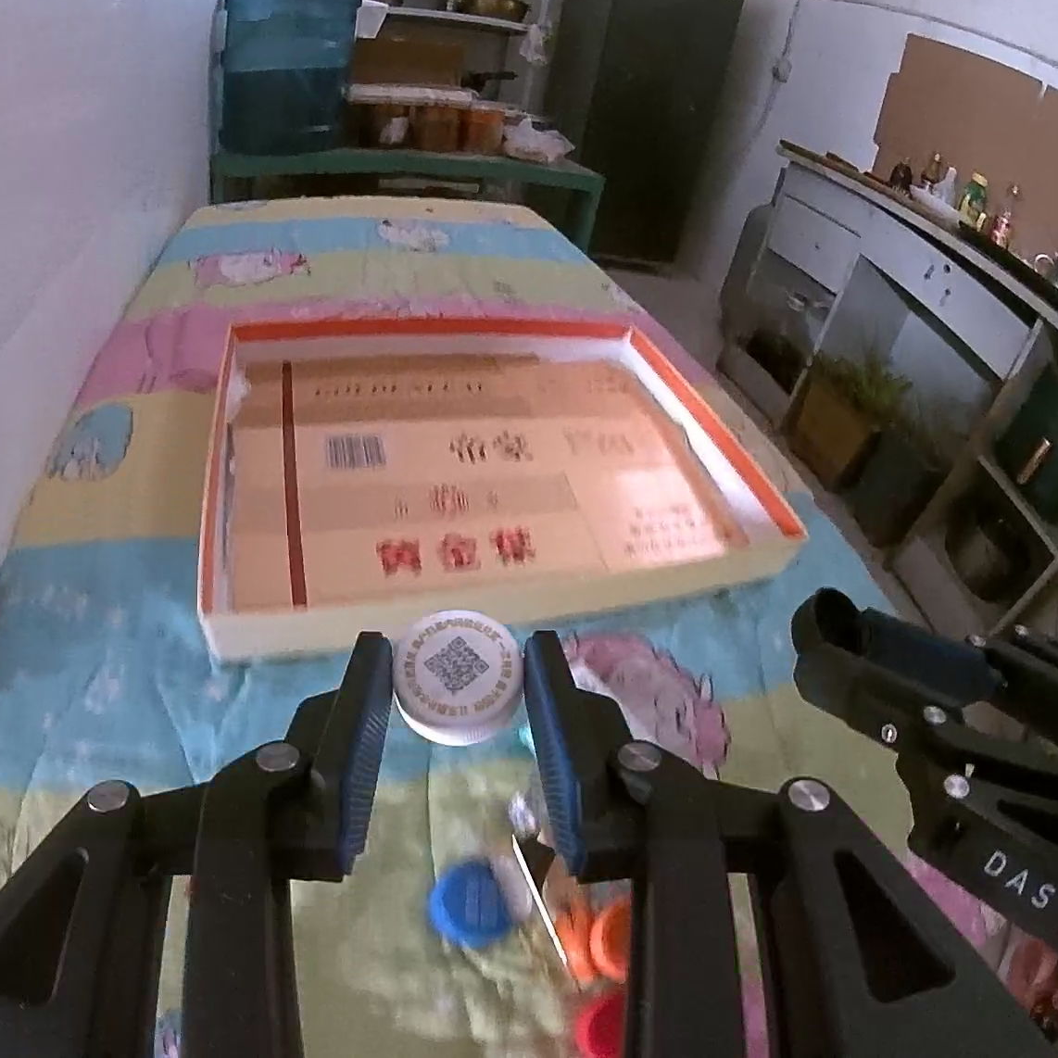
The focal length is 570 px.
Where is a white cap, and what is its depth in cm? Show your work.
Position in the image: (459, 666)
Opposite edges: (457, 610), (457, 746)
Size in the image = 746 - 610 = 136 px
Physical size ≈ 2.9 cm
Distance = focal length * physical size / size in the image = 570 * 2.9 / 136 = 12.2 cm
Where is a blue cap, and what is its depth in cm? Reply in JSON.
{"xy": [464, 909], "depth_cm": 14.8}
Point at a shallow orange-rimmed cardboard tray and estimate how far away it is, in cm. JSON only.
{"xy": [397, 470], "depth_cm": 29.7}
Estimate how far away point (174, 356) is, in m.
0.364
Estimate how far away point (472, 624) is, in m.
0.121
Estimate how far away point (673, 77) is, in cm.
162.2
